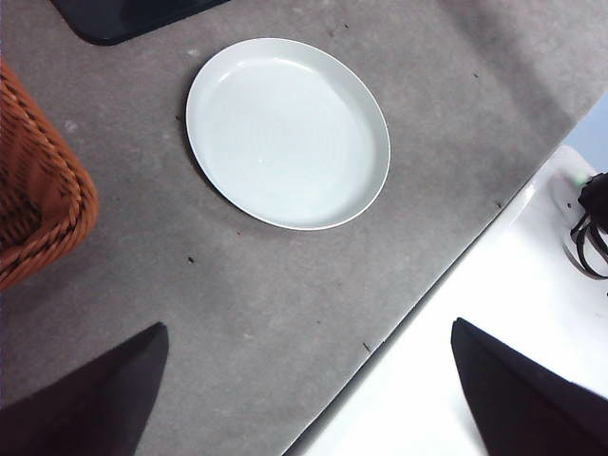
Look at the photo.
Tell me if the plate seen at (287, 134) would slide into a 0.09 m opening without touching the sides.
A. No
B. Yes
A.

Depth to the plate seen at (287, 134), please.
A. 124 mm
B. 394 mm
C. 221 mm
B.

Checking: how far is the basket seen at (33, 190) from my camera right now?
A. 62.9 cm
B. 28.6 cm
B.

